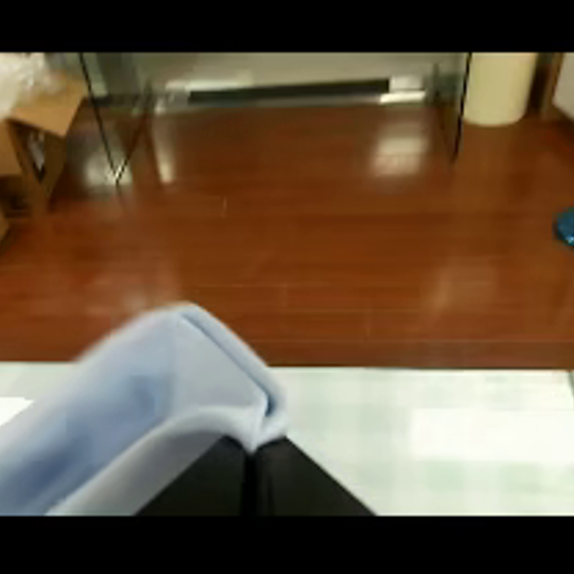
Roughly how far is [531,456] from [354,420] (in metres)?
0.201

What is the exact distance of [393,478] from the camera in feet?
2.338

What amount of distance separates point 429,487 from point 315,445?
0.135m

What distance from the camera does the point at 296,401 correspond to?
2.633 feet

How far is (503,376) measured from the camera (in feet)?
2.682

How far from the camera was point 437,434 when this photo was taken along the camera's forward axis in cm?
75.7

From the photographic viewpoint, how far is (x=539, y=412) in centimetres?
77.4

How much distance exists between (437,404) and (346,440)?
0.413 ft

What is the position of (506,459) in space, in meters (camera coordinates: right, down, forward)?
(0.249, 0.197, 0.729)

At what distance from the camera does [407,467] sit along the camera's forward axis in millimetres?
723

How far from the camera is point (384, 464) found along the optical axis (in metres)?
0.726

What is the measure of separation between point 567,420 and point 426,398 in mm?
160

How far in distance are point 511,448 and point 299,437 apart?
24.4 centimetres

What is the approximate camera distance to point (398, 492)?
27.54 inches

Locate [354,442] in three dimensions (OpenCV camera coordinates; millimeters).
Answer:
(80, 186, 750)

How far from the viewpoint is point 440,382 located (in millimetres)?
815

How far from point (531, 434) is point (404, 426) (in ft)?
0.472

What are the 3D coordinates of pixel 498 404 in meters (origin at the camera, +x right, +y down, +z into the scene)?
(0.257, 0.144, 0.785)
